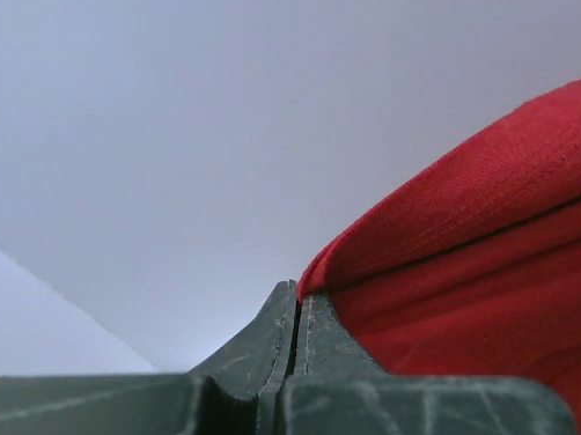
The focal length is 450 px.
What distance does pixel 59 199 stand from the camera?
1.609 feet

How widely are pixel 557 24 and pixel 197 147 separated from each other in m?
0.327

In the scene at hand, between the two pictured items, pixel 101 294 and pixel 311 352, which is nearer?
pixel 311 352

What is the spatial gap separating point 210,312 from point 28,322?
9.35 inches

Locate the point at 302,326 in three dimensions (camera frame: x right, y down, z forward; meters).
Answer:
(0.003, 0.025, 0.103)

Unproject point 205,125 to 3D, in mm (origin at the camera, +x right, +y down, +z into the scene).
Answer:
(-81, -87, 444)

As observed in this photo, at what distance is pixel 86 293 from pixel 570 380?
22.19 inches

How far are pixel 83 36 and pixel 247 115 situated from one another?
14.5 centimetres

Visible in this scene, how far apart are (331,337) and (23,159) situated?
1.484 feet

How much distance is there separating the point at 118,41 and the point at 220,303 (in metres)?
0.387

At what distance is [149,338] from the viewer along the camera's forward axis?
0.695 metres

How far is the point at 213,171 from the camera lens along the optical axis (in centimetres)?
48.5

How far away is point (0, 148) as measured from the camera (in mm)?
441

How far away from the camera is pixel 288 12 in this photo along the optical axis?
1.175ft

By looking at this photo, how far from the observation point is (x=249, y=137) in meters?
0.454

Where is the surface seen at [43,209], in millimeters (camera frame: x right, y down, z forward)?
(-262, -7, 498)

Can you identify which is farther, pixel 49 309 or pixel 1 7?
pixel 49 309

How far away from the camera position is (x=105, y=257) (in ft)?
1.847

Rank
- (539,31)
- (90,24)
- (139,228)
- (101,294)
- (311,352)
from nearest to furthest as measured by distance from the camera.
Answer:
1. (311,352)
2. (539,31)
3. (90,24)
4. (139,228)
5. (101,294)

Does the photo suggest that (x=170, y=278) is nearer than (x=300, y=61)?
No

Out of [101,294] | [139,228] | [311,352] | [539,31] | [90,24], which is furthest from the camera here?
[101,294]

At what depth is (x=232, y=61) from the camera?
39.6cm

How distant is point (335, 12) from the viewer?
1.161 feet
